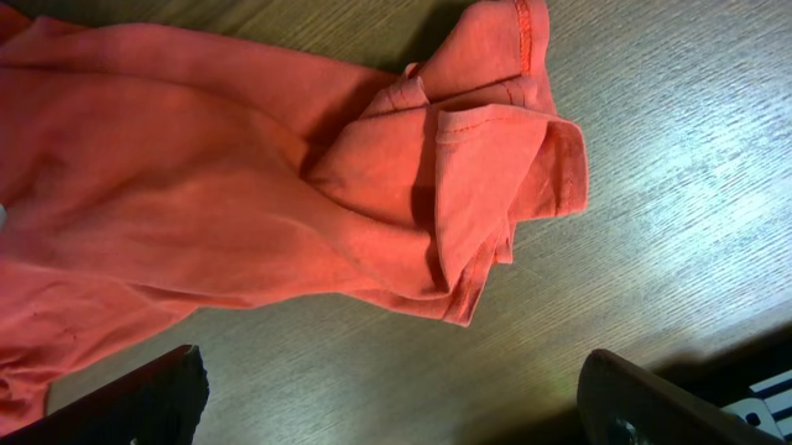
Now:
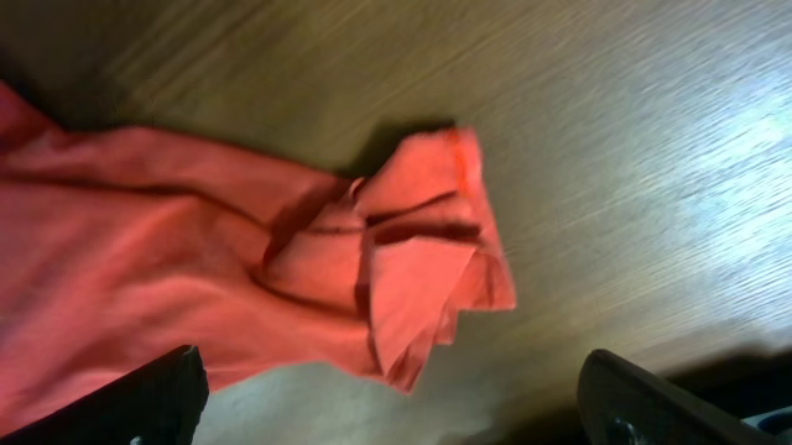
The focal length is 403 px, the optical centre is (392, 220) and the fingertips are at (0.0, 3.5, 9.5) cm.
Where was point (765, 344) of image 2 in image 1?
[696, 351]
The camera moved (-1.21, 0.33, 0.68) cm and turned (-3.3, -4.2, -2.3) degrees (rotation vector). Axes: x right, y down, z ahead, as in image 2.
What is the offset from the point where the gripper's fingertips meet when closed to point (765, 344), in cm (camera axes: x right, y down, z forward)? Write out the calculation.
In image 1: (696, 351)
Lens distortion: small
Without the rotation = (696, 351) rotated by (3.3, 4.2, 2.3) degrees = (733, 346)
Shift in x = 733 - 765 = -32 px
Pixels from centre = 733 - 392 = 341 px
Depth = (focal length * move right - pixels from centre * move ahead) / shift = (403 * (-1.21) - 341 * 0.68) / (-32) = (-487.63 - 231.88) / (-32) = -719.51 / (-32) = 22.5 cm
Right of the camera ~ 21.1 cm
Down from the camera ~ 7.0 cm
Offset = (right, down, depth) - fingertips = (21.1, 7.0, 22.5) - (0.0, 3.5, 9.5) = (21.1, 3.5, 13.0) cm
Would closing now pinch that exact spot? no
